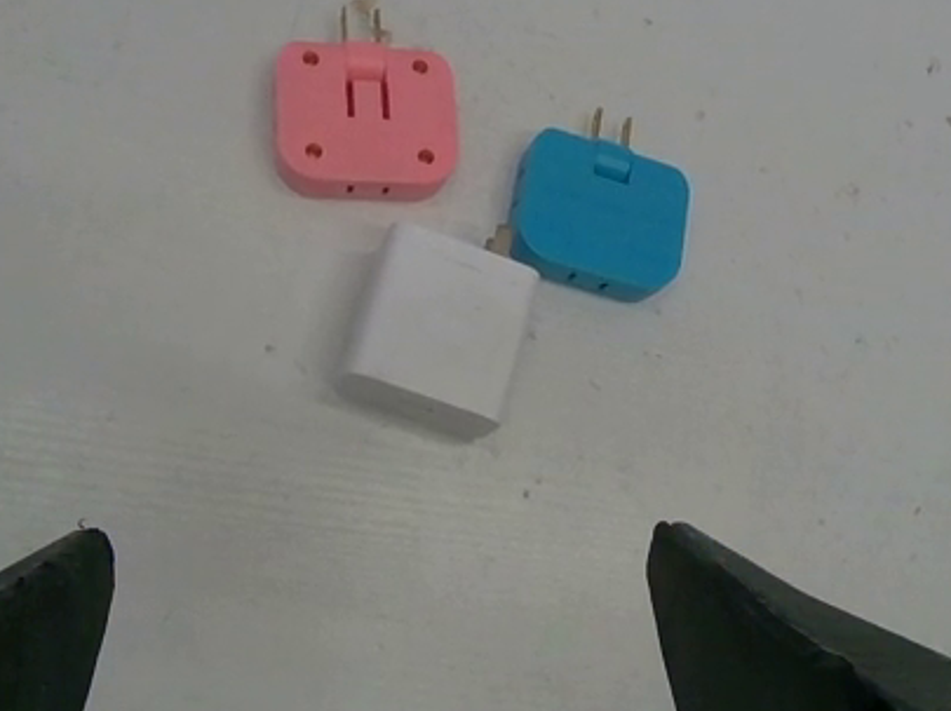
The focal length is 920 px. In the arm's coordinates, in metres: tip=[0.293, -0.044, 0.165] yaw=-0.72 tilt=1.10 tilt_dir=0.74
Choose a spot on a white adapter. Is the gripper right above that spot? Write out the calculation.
White adapter: at (437, 327)
Spot straight below the gripper: (297, 580)
Offset right in the picture ≈ 0.040 m
Offset up in the picture ≈ 0.079 m
Picture right, in the arm's axes = (cos(yaw), sin(yaw)) = (cos(-0.72), sin(-0.72)) = (0.752, -0.659)
Picture up, in the arm's axes = (-sin(yaw), cos(yaw)) = (0.659, 0.752)
Move = offset right · picture right + offset up · picture up = 0.040 · (0.752, -0.659) + 0.079 · (0.659, 0.752) = (0.082, 0.033) m
New position = tip + move = (0.293, -0.044) + (0.082, 0.033) = (0.375, -0.011) m
Length of the move = √(0.082² + 0.033²) = 0.088 m
Lined up (within 0.02 m)? 0.088 ≥ 0.02, so no
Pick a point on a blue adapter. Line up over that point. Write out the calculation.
Blue adapter: at (604, 212)
Spot straight below the gripper: (297, 580)
Offset right in the picture ≈ 0.106 m
Offset up in the picture ≈ 0.133 m
Picture right, in the arm's axes = (cos(yaw), sin(yaw)) = (cos(-0.72), sin(-0.72)) = (0.752, -0.659)
Picture up, in the arm's axes = (-sin(yaw), cos(yaw)) = (0.659, 0.752)
Move = offset right · picture right + offset up · picture up = 0.106 · (0.752, -0.659) + 0.133 · (0.659, 0.752) = (0.167, 0.030) m
New position = tip + move = (0.293, -0.044) + (0.167, 0.030) = (0.460, -0.014) m
Length of the move = √(0.167² + 0.030²) = 0.170 m
Lined up already (within 0.02 m)? 0.170 ≥ 0.02, so no
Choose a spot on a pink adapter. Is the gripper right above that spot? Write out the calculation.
Pink adapter: at (367, 120)
Spot straight below the gripper: (297, 580)
Offset right in the picture ≈ 0.017 m
Offset up in the picture ≈ 0.158 m
Picture right, in the arm's axes = (cos(yaw), sin(yaw)) = (cos(-0.72), sin(-0.72)) = (0.752, -0.659)
Picture up, in the arm's axes = (-sin(yaw), cos(yaw)) = (0.659, 0.752)
Move = offset right · picture right + offset up · picture up = 0.017 · (0.752, -0.659) + 0.158 · (0.659, 0.752) = (0.117, 0.108) m
New position = tip + move = (0.293, -0.044) + (0.117, 0.108) = (0.410, 0.064) m
Length of the move = √(0.117² + 0.108²) = 0.159 m
Lined up (within 0.02 m)? 0.159 ≥ 0.02, so no
